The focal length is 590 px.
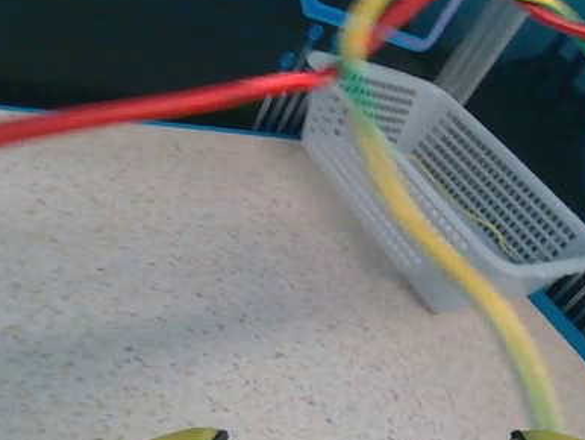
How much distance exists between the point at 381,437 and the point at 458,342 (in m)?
0.171

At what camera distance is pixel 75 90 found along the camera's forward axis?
56.6cm

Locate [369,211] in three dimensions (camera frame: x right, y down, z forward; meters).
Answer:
(0.082, -0.009, 0.621)

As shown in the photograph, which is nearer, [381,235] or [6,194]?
[6,194]

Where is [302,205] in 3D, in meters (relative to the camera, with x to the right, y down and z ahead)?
(0.012, -0.015, 0.615)

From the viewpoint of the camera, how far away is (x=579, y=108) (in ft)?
2.314

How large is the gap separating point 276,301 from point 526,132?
0.462 metres

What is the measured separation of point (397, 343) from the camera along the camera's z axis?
0.510m

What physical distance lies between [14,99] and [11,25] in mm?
70

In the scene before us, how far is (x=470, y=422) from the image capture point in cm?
47.2

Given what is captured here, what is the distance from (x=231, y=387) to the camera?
39.5 centimetres

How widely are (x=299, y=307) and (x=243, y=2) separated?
304mm

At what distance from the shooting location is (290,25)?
636mm

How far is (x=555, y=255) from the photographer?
0.672 meters

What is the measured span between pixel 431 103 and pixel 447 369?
1.348 feet

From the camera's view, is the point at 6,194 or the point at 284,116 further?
the point at 284,116

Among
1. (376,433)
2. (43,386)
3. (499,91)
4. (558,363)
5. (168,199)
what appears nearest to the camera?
(43,386)

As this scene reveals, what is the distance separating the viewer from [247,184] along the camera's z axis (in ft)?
1.962

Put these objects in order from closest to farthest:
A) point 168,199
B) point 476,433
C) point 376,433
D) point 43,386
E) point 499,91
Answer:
point 43,386 < point 376,433 < point 476,433 < point 168,199 < point 499,91

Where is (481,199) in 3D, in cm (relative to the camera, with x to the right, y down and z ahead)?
(24.4, -2.7, 74.4)

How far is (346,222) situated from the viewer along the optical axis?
63.1 centimetres

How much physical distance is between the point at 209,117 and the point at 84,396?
389 millimetres

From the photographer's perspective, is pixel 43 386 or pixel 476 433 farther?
pixel 476 433
